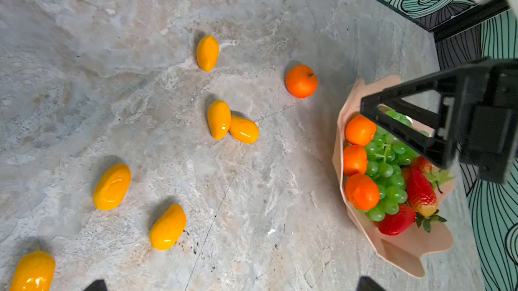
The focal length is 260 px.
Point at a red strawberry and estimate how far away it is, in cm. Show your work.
Location: (395, 223)
Endpoints: (382, 233), (412, 209)
Span in pixels = sqrt((412 - 382)**2 + (233 - 209)**2) = 38 px
Real span ~ 5.1 cm
Depth = focal length * real span / span in pixels = 260 * 5.1 / 38 = 34.9 cm
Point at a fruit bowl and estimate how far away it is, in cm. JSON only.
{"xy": [403, 248], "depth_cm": 34.2}
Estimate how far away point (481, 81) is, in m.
0.16
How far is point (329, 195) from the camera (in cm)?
35.4
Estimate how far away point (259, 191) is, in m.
0.30
